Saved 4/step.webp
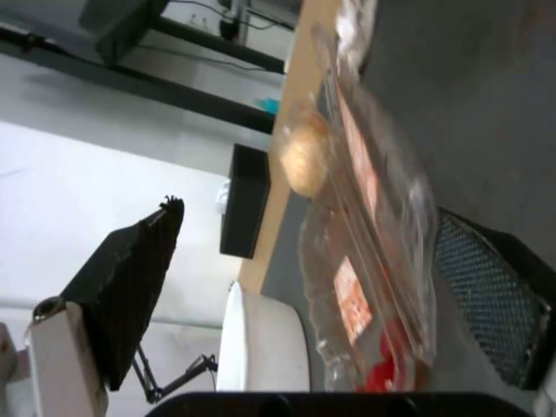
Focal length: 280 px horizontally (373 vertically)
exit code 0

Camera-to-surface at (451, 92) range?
About 7.6 inches.
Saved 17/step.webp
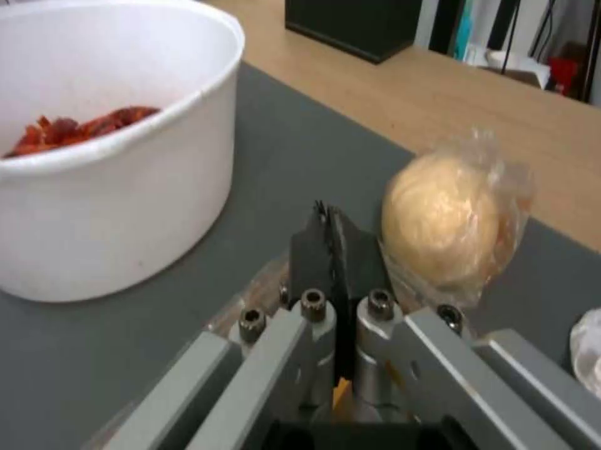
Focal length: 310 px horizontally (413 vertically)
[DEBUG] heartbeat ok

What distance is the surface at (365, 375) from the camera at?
About 3.6 inches.
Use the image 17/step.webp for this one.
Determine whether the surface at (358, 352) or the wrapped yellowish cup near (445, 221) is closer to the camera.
The surface at (358, 352).
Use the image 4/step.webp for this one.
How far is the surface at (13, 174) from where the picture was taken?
About 28.8 inches.
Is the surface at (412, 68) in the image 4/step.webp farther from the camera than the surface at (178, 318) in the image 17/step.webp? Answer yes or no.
Yes.
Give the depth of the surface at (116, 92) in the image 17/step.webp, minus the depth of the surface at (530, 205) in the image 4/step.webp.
6.3 inches.
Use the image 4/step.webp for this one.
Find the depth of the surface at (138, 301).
About 3.5 inches.
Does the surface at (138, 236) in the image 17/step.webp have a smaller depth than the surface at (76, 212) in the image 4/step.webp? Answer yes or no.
Yes.
